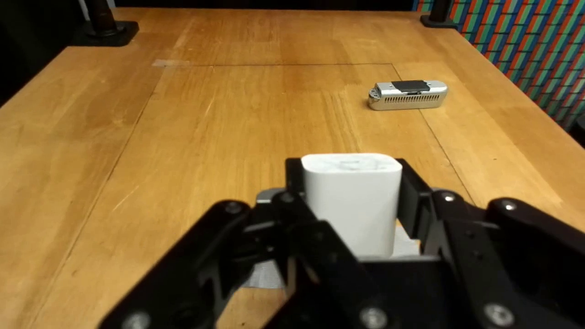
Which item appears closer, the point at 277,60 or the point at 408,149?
the point at 408,149

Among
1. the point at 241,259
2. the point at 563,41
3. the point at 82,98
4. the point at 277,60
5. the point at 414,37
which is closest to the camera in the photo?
the point at 241,259

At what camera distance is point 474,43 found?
0.862 meters

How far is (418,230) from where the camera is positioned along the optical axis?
5.39 inches

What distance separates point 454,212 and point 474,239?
0.75 inches

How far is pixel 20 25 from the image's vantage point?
1.557 ft

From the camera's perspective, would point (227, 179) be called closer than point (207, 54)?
Yes

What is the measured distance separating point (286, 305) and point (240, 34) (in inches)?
21.12

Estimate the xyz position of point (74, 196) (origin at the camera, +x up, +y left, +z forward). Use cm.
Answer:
(-2.5, 18.0, 27.6)

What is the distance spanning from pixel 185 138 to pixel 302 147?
0.118m

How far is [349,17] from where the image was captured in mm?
626

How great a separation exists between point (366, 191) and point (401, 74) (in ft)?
1.186

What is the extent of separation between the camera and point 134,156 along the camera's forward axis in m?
0.315

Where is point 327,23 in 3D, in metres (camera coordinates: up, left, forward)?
(0.256, -0.061, 0.599)

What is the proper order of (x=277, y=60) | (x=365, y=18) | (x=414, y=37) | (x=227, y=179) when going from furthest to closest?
(x=365, y=18) → (x=414, y=37) → (x=277, y=60) → (x=227, y=179)

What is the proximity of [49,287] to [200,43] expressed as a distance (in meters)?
0.404

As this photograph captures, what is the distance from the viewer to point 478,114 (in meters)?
0.387

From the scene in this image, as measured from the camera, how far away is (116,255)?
0.236m

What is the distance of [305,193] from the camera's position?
14.0 cm

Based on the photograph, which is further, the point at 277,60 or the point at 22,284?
the point at 277,60

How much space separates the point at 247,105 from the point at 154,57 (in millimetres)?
188

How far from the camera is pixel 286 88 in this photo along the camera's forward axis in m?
0.421

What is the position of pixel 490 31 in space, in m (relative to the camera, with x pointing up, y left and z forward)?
(0.338, -0.493, 0.843)
